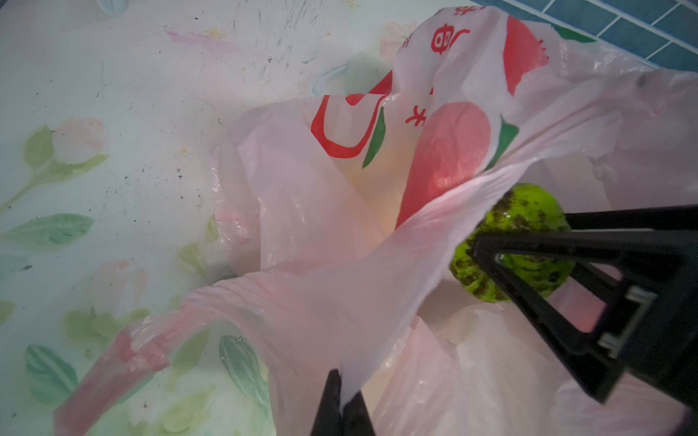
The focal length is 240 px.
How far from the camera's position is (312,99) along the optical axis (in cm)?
27.9

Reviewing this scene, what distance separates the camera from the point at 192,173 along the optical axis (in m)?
0.230

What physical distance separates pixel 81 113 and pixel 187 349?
0.728ft

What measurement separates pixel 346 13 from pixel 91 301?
0.416 meters

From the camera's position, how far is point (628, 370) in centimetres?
7.4

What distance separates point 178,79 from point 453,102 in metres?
0.275

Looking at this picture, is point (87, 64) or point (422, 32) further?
point (87, 64)

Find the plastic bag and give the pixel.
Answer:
(320, 294)

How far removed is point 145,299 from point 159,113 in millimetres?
166

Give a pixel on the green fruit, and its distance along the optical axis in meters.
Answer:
[524,205], 0.122 meters

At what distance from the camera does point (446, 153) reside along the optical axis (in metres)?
0.118

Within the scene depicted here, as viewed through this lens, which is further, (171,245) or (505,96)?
(171,245)

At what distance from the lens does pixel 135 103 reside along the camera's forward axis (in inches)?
9.25

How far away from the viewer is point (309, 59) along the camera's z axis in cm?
30.0

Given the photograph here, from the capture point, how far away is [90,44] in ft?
0.787

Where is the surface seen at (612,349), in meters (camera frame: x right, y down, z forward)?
(0.083, 0.032, 0.074)

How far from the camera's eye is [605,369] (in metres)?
0.079

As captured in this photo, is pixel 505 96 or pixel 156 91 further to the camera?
pixel 156 91

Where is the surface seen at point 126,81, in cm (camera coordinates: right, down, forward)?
(-20.9, -14.3, 23.9)
